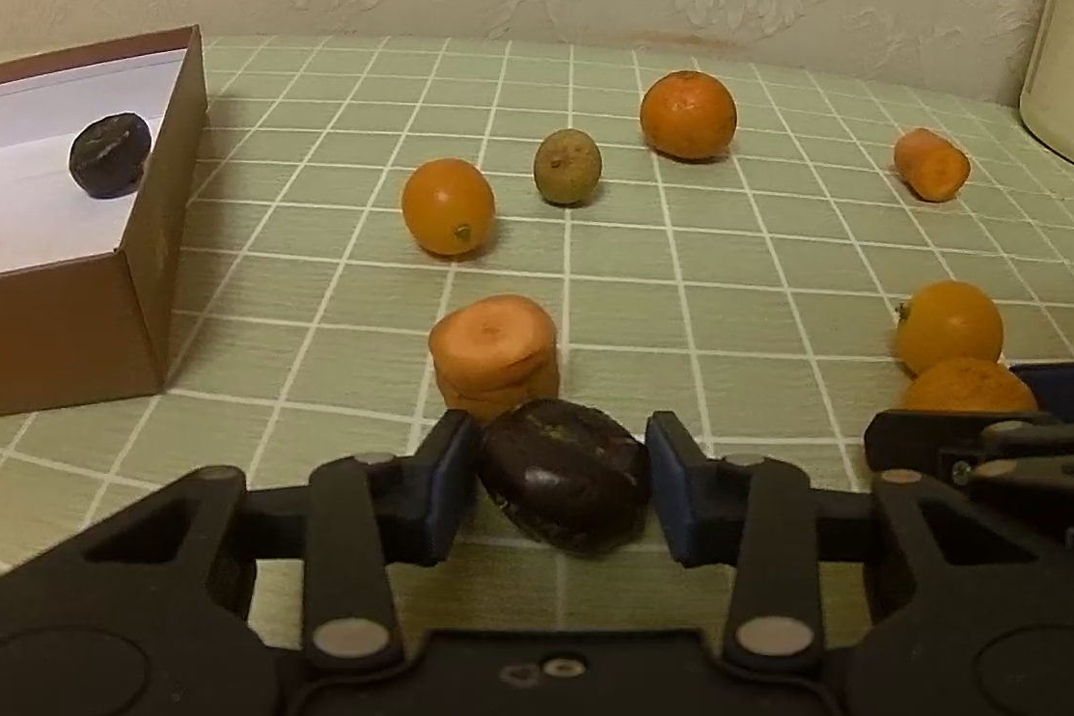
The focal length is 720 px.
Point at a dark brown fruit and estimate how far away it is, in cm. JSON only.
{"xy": [559, 467], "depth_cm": 13.6}
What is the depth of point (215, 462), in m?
0.16
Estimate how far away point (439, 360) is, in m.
0.17
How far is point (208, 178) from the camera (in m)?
0.28
